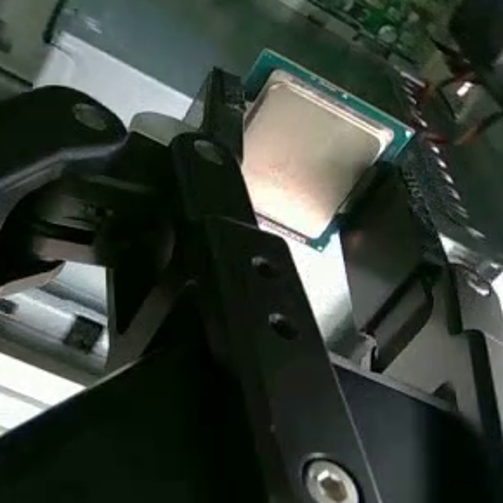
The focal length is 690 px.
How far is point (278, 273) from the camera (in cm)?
8.9
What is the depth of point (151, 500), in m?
0.06
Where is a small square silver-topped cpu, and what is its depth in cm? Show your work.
Position in the image: (311, 146)
Edge pixels: (267, 219), (335, 98)
Size in pixels = sqrt((335 - 267)^2 + (219 - 98)^2) = 139 px
Physical size ≈ 3.2 cm
Depth = focal length * physical size / size in pixels = 690 * 3.2 / 139 = 15.9 cm
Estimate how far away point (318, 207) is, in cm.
15.7
